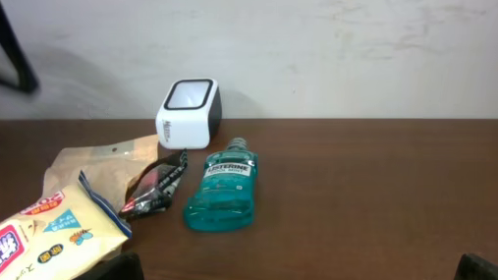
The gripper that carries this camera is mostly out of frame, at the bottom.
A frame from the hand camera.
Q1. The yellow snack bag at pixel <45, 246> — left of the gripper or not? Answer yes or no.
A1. yes

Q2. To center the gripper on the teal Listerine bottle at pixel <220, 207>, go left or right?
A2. left

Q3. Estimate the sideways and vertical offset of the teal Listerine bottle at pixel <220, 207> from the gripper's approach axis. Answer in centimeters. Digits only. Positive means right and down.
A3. (-8.4, 13.0)

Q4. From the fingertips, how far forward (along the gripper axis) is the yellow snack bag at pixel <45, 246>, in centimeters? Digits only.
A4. 14.8

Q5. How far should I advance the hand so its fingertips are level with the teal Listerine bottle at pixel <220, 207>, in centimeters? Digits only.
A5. 22.3

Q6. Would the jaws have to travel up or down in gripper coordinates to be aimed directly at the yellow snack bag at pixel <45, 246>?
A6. down

